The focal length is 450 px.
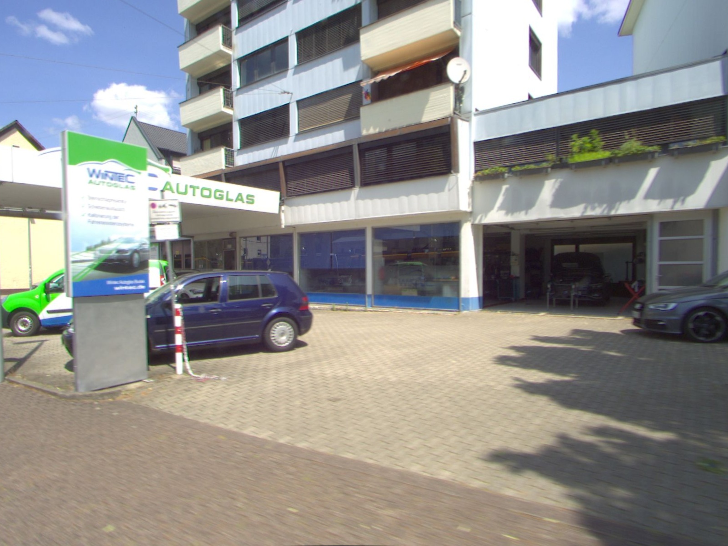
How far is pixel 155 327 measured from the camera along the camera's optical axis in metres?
6.65

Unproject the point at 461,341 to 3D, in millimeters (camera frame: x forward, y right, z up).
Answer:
(8679, 1859, -1255)

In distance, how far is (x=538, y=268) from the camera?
2273 cm

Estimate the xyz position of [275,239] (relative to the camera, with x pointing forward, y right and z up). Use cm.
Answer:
(1929, -389, 142)

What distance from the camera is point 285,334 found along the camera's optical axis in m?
7.76

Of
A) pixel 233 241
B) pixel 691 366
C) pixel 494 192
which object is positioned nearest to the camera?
pixel 691 366

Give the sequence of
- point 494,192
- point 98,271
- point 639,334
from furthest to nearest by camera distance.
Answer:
point 494,192
point 639,334
point 98,271

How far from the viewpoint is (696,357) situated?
7.10 metres

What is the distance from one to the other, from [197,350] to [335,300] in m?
9.58

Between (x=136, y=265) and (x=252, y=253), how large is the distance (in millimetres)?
14528

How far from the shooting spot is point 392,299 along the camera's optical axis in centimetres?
1579

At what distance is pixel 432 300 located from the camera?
14.9m

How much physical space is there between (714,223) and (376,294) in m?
9.61

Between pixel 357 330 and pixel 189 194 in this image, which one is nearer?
pixel 357 330

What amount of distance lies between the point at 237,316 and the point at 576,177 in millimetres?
9884

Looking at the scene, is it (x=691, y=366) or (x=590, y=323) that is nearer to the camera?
(x=691, y=366)

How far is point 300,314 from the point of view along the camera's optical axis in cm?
798

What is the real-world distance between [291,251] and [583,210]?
432 inches

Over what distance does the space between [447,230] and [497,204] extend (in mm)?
1793

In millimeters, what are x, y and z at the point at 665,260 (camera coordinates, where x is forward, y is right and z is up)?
(11946, 7725, 301)

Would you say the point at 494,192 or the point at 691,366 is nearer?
the point at 691,366

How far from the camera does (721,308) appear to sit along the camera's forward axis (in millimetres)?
8187

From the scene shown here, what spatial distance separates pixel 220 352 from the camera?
7.81m
